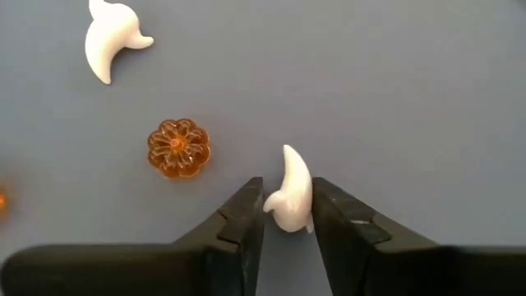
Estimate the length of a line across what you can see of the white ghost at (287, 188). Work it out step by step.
Real size: about 3.4 cm
Edges: (287, 145), (288, 232)
Size in the image = sqrt((288 - 287)^2 + (232 - 145)^2) = 87 px
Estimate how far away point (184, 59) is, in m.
0.113
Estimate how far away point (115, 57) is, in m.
0.109
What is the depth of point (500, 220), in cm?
11.8
